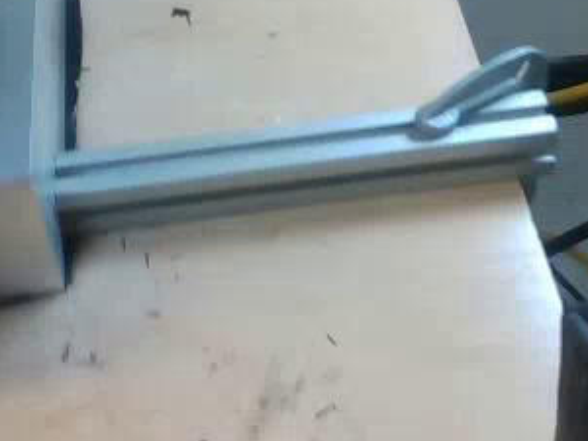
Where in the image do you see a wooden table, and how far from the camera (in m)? (328,304), 0.555 meters
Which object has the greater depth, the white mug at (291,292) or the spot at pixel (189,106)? I don't see a white mug.
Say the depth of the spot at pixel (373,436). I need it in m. 0.509 meters
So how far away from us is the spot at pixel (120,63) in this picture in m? 0.679 meters
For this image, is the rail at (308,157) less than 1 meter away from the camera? Yes
